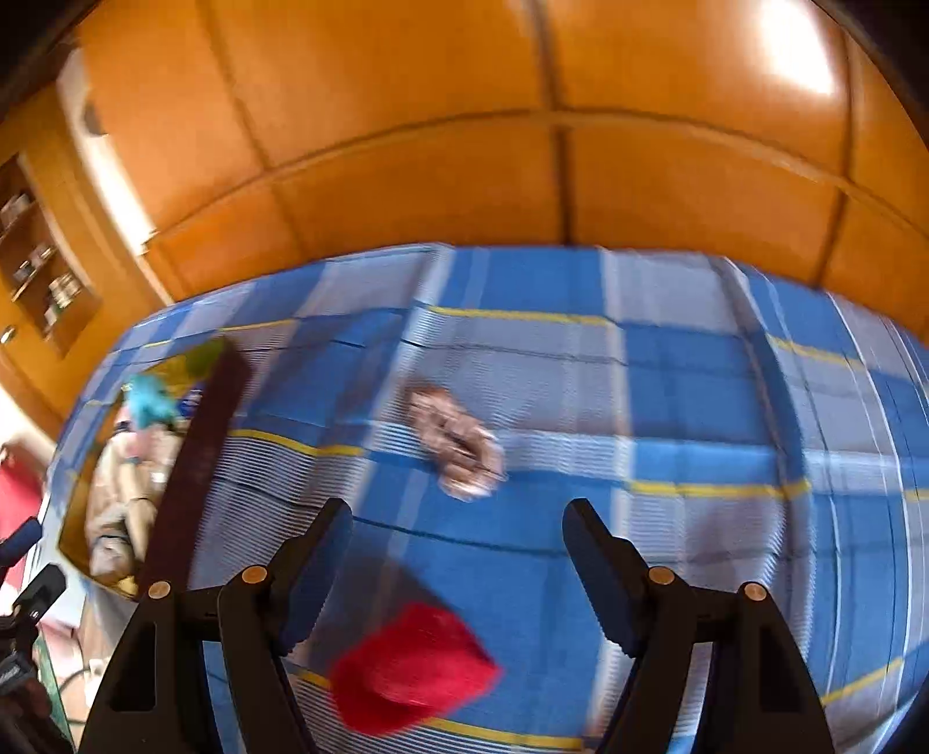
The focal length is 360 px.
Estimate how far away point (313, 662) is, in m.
0.159
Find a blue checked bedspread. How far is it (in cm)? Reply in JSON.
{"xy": [740, 420], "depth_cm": 20.7}
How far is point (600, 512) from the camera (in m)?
0.194
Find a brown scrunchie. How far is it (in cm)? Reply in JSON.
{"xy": [469, 456], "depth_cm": 21.6}
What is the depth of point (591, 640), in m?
0.150
